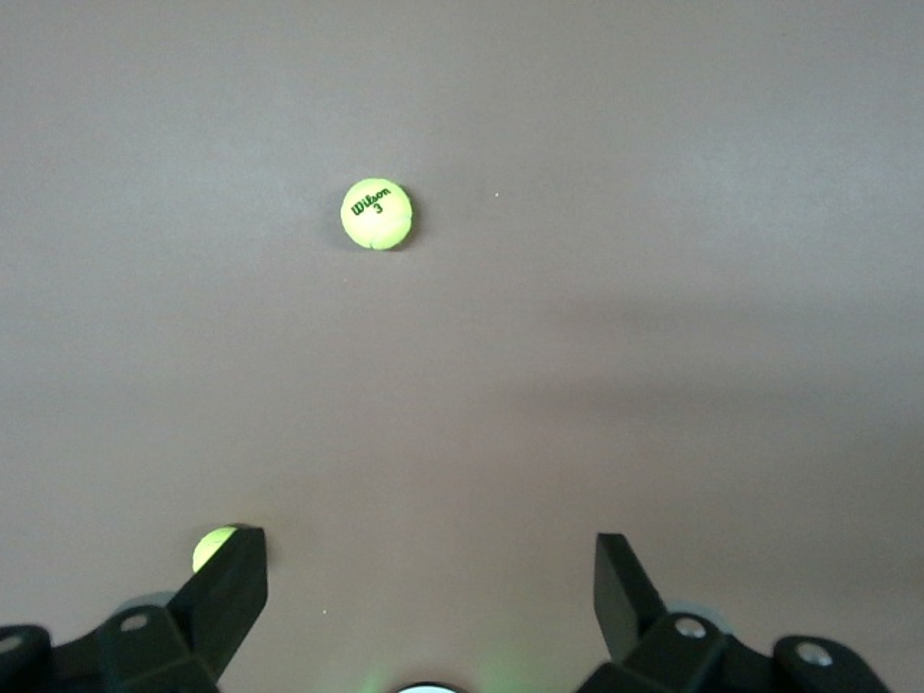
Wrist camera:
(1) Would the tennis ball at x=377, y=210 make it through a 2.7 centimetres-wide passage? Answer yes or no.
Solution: No.
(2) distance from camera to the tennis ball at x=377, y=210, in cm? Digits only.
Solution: 52.5
